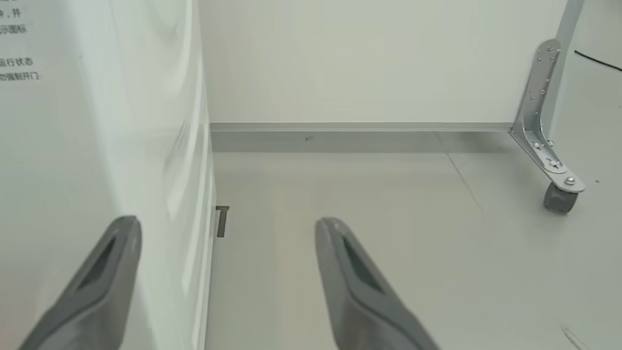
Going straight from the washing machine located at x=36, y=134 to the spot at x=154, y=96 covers thirteen centimetres.
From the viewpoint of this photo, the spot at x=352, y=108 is eighty-seven centimetres away.
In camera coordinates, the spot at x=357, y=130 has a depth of ninety centimetres.
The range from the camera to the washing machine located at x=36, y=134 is nineteen centimetres.
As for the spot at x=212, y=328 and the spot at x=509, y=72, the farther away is the spot at x=509, y=72.
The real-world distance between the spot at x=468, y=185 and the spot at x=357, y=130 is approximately twenty-two centimetres.
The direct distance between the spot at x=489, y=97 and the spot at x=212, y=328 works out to sixty-three centimetres.
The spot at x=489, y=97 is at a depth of eighty-eight centimetres.
